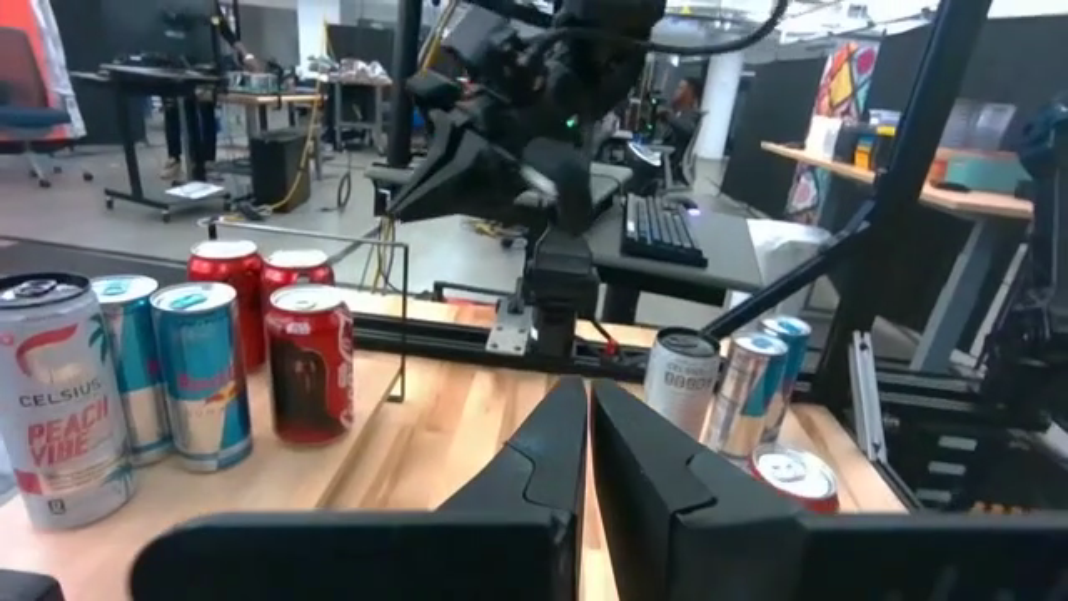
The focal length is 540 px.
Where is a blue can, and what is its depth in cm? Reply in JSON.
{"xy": [194, 308], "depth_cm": 36.1}
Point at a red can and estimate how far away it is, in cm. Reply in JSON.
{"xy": [309, 319], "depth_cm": 40.2}
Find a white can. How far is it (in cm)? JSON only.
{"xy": [685, 353], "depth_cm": 44.2}
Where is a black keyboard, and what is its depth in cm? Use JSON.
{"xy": [658, 236], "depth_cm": 102.1}
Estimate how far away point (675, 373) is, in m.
0.443
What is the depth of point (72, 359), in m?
0.311
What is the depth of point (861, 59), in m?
3.619
